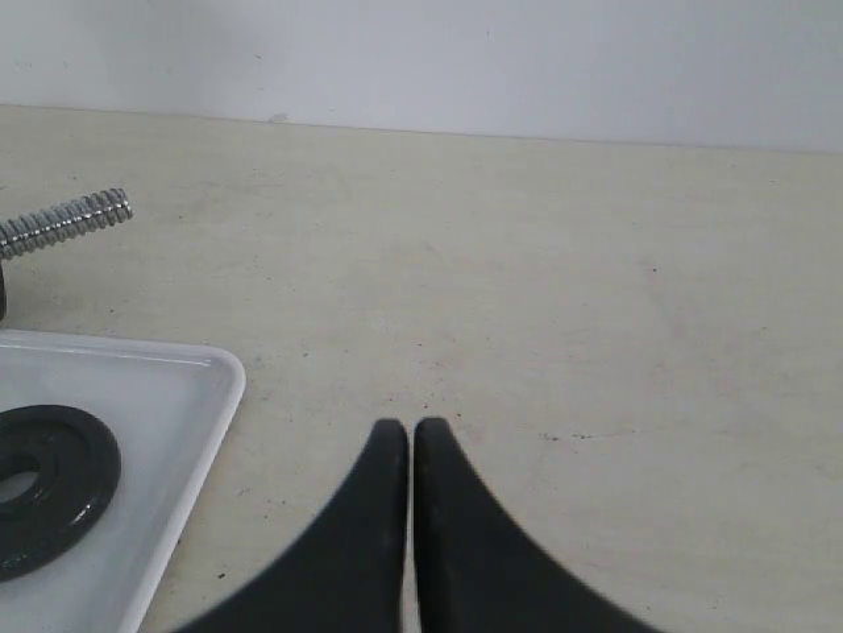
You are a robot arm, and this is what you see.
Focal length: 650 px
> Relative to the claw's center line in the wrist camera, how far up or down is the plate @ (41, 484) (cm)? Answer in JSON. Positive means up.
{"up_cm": -12}
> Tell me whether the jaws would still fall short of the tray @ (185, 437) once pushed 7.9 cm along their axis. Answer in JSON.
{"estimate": true}
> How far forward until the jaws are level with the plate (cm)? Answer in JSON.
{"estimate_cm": 15}
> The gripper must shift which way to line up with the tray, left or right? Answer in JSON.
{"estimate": "left"}
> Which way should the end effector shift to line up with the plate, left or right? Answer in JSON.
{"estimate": "left"}
